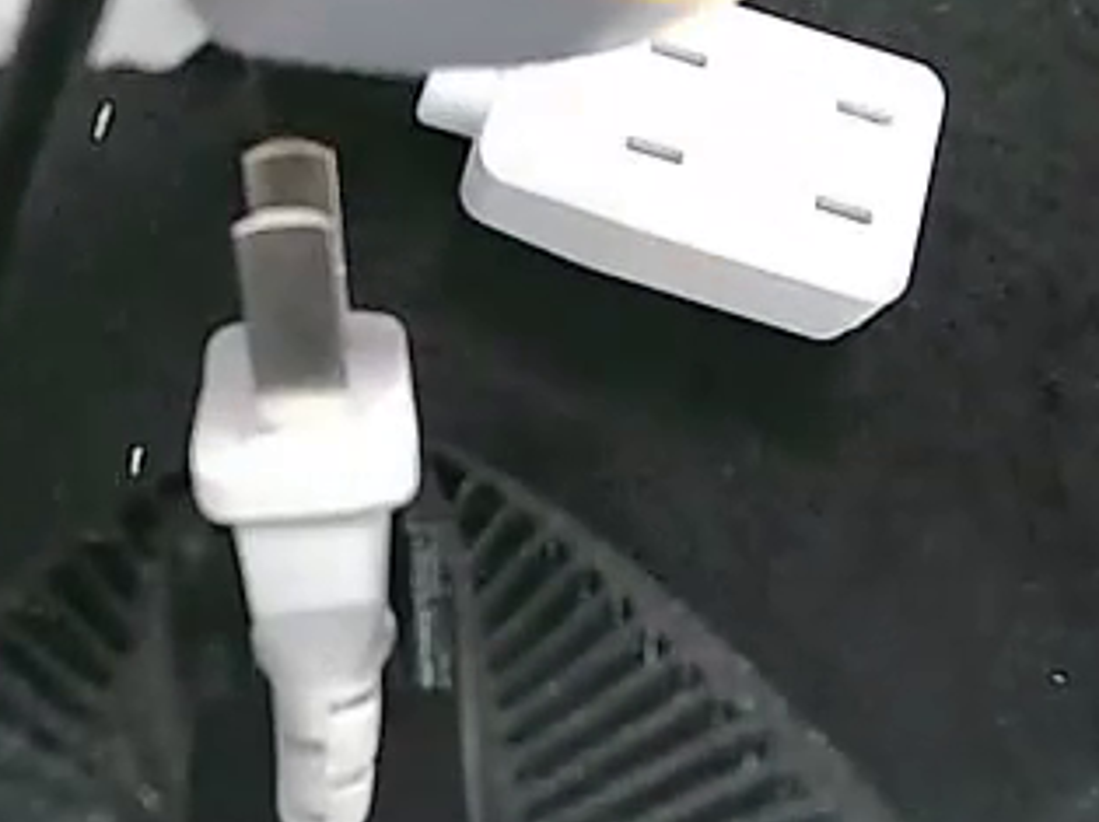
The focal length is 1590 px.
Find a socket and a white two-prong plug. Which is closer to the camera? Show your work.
Socket: at (698, 166), depth ≈ 16.9 cm
White two-prong plug: at (295, 428), depth ≈ 11.6 cm
Comparison: 11.6 < 16.9
Answer: white two-prong plug
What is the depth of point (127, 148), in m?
0.18
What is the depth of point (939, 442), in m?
0.19
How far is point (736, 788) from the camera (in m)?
0.09
